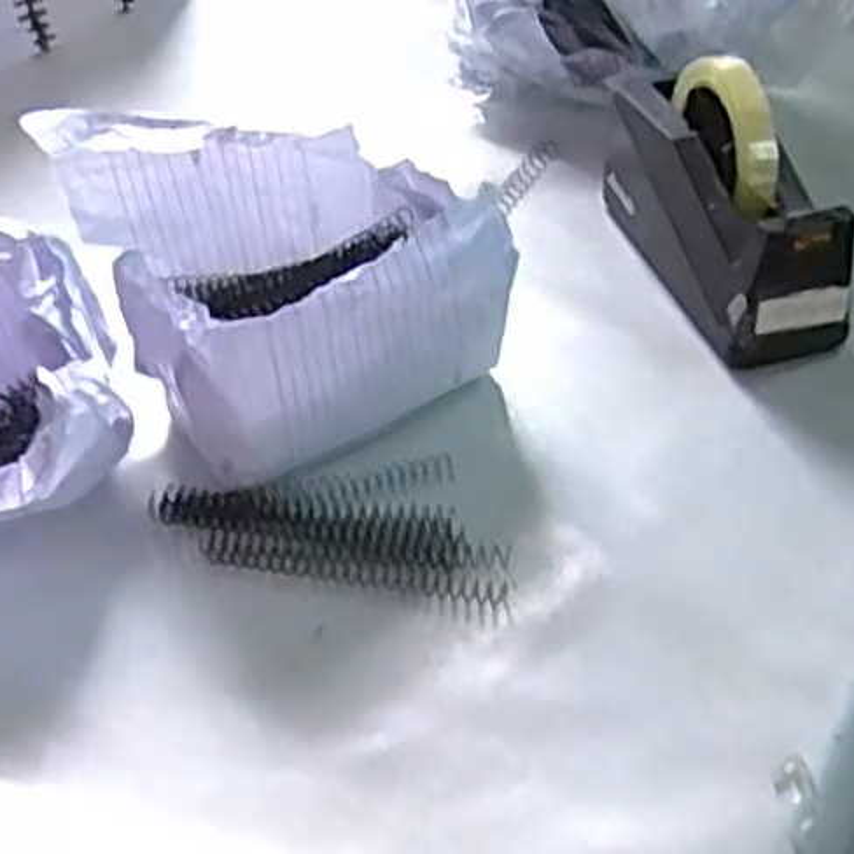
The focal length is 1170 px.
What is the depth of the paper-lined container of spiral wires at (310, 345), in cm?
63.7
